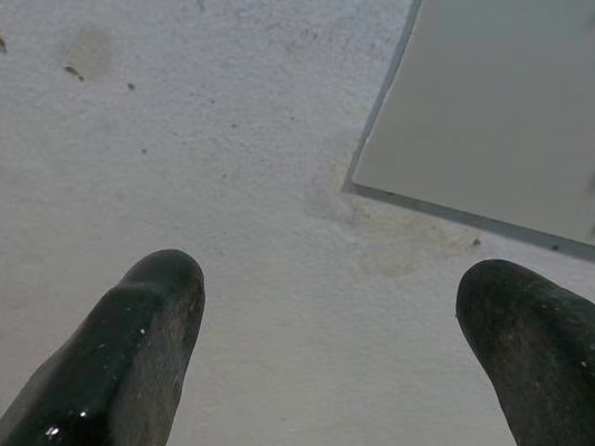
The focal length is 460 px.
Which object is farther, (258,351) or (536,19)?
(258,351)

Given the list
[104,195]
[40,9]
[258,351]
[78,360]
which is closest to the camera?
[78,360]

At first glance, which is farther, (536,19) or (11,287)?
(11,287)

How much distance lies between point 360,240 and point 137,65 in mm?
154

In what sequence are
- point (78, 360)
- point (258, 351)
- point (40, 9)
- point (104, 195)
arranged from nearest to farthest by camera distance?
point (78, 360) < point (40, 9) < point (104, 195) < point (258, 351)

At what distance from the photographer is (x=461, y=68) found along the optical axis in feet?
0.754

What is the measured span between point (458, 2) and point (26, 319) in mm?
309

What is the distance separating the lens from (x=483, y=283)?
9.4 cm

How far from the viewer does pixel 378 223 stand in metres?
0.271

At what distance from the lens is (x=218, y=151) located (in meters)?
0.245

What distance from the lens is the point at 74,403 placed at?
0.056 m

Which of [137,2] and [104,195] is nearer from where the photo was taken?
[137,2]

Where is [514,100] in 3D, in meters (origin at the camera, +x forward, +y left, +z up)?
(0.238, -0.114, 0.064)

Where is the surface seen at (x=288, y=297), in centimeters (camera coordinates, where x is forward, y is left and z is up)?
(29.3, 0.5, -4.8)

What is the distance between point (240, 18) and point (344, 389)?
10.25 inches

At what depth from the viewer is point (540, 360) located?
7.2 centimetres

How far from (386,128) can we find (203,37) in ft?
0.337

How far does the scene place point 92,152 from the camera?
0.242 m

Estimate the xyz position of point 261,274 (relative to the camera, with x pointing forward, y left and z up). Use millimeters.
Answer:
(284, 22, -32)

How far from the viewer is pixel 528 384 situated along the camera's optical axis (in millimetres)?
76

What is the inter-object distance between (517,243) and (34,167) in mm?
284

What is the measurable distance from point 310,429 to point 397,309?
0.133 m

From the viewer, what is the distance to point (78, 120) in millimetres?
234
